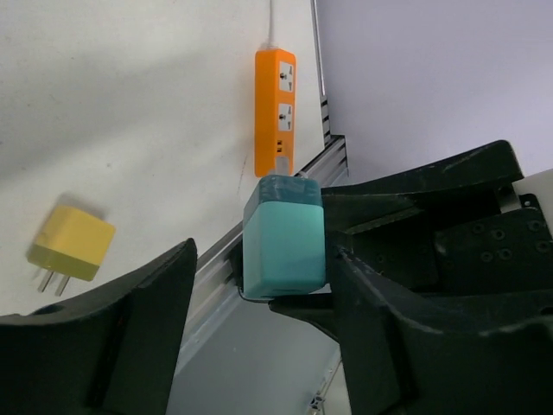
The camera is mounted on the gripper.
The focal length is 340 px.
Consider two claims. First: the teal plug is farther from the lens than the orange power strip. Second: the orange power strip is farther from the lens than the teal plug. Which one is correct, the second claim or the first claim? the second claim
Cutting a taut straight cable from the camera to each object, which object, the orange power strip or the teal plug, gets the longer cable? the orange power strip
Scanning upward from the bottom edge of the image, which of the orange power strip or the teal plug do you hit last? the orange power strip
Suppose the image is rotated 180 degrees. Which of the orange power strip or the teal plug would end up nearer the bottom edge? the orange power strip
